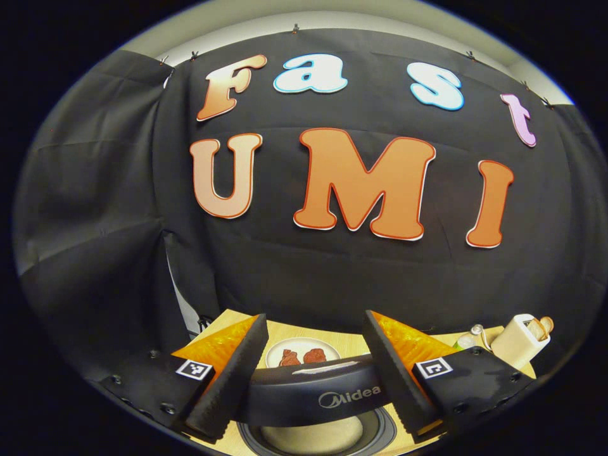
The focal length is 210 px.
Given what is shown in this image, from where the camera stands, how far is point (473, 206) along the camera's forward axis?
0.445 m

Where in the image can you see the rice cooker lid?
[315,391]

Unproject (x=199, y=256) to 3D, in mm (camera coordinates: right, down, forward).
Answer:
(-493, 148, 859)

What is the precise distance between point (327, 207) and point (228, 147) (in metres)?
0.398

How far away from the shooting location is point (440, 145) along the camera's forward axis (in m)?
0.433

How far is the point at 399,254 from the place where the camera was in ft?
1.750

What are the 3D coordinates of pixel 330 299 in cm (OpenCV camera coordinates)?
(8.8, 26.6, 62.3)

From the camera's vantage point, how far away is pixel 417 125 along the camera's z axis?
437 mm

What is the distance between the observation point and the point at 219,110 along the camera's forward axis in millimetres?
567

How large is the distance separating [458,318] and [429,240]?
0.404 meters

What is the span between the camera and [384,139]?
469 millimetres

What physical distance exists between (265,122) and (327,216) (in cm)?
37.9

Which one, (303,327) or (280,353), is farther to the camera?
(303,327)

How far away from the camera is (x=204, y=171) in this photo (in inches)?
25.77

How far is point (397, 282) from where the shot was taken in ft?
1.813

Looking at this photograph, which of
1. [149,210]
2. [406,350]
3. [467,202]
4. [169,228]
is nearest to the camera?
[406,350]

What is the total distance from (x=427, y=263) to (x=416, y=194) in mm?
237

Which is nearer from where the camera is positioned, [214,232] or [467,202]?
[467,202]
